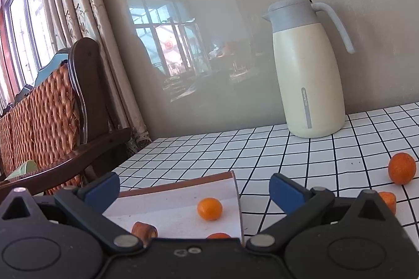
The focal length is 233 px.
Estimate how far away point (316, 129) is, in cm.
40.0
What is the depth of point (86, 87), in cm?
67.5
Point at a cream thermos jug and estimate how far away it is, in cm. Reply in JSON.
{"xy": [306, 77], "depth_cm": 38.4}
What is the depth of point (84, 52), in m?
0.675
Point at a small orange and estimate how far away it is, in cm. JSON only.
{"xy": [209, 209], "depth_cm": 28.0}
